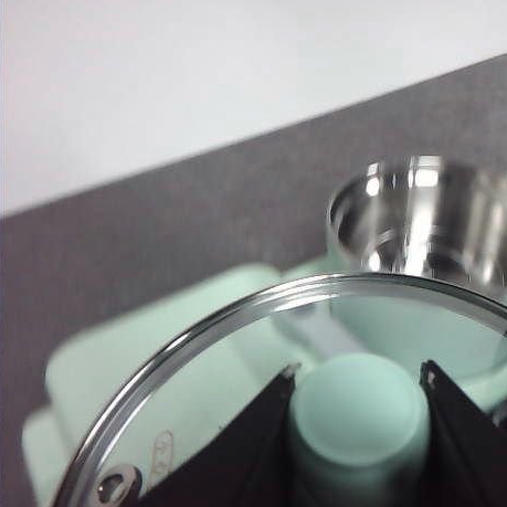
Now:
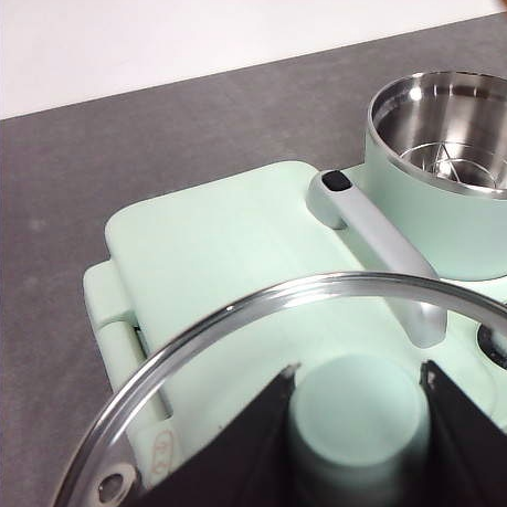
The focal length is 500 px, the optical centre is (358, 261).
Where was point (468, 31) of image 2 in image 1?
[423, 94]
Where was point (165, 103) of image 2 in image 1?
[116, 200]
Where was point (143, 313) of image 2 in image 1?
hidden
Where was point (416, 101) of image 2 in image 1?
[376, 191]
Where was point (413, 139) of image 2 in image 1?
[377, 230]
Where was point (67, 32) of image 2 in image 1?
[6, 140]
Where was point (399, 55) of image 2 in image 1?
[356, 125]
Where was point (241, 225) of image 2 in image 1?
hidden
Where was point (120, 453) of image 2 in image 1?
moved
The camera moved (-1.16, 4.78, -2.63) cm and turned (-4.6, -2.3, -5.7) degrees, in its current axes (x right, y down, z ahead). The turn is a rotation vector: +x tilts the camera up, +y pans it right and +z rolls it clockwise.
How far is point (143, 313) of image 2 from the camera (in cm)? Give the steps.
Same point in image 1: hidden, so can't triangulate
Estimated depth ≈ 30.4 cm
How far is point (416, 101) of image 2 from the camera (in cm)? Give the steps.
Same point in image 1: (376, 191)
Lens distortion: small
With the camera's turn undone = (376, 191) rotated by (4.6, 2.3, 5.7) degrees = (406, 153)
Disparity in y = 153 - 101 = 52 px
Pixels from centre = 153 - 261 = -108 px
Depth = (focal length * move down - pixels from centre * move ahead) / disparity = (500 * 4.78 - (-108) * (-2.63)) / 52 = (2390 - 284.04) / 52 = 2105.96 / 52 = 40.5 cm
